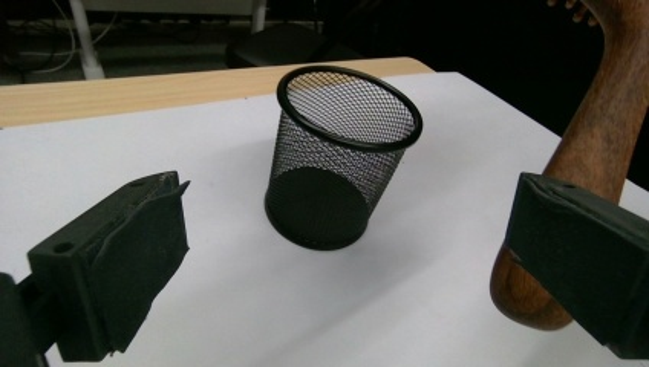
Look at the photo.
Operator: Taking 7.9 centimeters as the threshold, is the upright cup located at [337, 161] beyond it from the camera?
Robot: yes
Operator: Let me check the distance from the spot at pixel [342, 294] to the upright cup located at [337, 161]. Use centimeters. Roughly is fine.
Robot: Roughly 9 centimeters.
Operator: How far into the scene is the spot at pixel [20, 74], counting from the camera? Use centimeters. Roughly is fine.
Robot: That's 127 centimeters.
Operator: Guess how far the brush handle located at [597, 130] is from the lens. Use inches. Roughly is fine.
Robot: Around 4 inches.
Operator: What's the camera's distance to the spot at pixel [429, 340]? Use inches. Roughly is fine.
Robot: Roughly 8 inches from the viewpoint.
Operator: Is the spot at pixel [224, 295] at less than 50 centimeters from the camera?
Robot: yes
